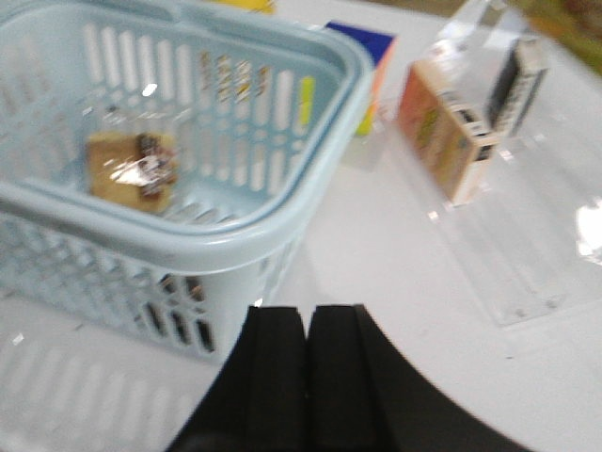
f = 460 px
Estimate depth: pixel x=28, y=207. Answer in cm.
22.6
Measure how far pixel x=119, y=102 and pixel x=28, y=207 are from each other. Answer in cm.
25.2
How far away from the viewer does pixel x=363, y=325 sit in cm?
10.1
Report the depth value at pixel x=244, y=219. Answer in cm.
22.4
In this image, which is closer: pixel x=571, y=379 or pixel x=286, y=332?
pixel x=286, y=332
